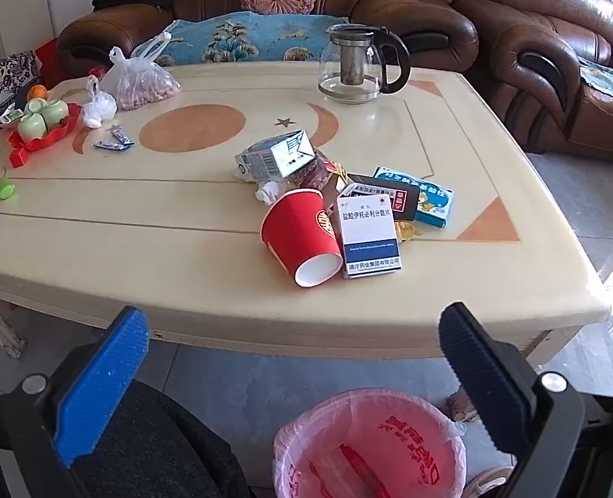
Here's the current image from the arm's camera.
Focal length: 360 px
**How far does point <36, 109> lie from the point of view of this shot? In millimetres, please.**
596

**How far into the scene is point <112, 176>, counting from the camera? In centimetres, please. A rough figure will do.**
52

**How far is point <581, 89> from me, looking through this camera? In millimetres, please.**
1106

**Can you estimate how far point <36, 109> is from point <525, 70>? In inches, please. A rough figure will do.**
65

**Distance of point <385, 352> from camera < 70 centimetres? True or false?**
true

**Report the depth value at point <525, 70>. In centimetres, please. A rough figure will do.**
113

